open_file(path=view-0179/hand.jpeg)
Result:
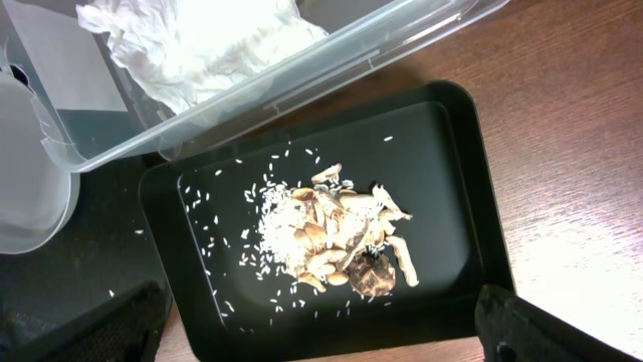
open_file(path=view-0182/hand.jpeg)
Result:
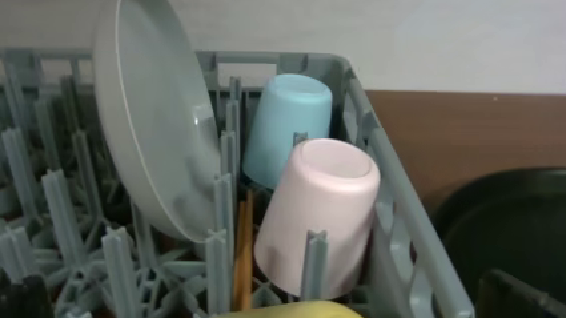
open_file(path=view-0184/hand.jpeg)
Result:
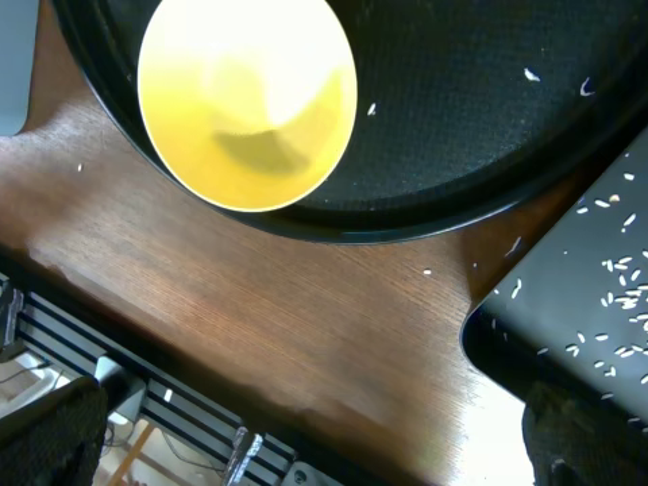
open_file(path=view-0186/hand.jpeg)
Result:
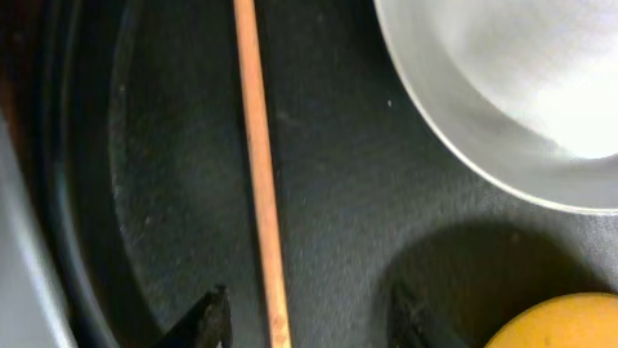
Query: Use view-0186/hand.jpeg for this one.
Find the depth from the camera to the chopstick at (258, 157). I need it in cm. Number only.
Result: 14.9
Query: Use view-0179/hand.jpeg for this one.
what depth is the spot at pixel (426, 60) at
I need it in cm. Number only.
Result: 25.5
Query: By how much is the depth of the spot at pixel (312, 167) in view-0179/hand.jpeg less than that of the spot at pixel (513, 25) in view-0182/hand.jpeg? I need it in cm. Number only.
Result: 30.9
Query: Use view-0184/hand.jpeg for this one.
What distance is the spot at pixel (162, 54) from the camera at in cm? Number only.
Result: 22.6
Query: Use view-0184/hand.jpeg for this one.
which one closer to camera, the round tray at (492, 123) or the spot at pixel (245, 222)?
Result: round tray at (492, 123)
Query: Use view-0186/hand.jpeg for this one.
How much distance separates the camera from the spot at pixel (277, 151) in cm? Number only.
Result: 15.2
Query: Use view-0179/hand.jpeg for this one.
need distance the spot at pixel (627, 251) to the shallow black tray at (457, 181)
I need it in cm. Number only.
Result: 13.6
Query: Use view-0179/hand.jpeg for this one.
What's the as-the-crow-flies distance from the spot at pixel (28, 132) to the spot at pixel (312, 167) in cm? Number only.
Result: 30.6
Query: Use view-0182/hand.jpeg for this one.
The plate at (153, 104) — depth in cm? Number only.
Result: 32.3
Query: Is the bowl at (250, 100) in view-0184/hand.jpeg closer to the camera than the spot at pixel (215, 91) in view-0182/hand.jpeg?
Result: Yes.
